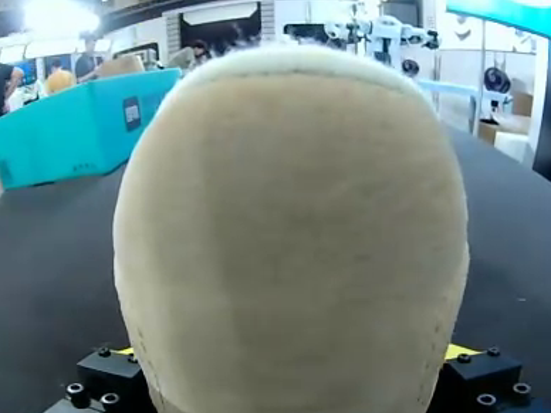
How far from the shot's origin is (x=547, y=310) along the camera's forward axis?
12.1 cm

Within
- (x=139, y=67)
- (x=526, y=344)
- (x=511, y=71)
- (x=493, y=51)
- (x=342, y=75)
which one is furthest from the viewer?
(x=493, y=51)

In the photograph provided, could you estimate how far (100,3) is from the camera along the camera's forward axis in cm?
399.1

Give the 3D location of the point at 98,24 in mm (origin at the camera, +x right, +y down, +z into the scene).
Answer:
(-3384, -3430, 4158)

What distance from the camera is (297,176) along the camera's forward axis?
0.042m

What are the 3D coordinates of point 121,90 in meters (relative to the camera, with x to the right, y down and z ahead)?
(-0.248, -0.187, 0.410)

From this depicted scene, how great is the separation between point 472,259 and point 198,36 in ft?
18.971

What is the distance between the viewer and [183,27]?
465.4cm

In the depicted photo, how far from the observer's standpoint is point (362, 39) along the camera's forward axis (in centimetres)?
225.5

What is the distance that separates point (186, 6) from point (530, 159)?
5628 mm

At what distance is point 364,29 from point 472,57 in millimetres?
1989

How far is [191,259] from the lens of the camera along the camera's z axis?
45 millimetres

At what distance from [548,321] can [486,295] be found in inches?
1.91

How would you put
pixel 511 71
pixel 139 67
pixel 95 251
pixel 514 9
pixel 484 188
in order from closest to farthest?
pixel 95 251 → pixel 484 188 → pixel 514 9 → pixel 139 67 → pixel 511 71

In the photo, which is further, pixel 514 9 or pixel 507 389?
pixel 514 9

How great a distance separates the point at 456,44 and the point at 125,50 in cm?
538.3

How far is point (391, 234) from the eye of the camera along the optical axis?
1.71 inches

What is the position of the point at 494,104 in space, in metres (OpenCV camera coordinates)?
(1.914, -0.951, 2.035)

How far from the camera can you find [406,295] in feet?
0.147

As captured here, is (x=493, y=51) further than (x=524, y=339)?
Yes

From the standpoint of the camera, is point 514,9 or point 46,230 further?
point 514,9

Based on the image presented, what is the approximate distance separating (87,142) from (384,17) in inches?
116.43

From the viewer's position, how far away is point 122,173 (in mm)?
389
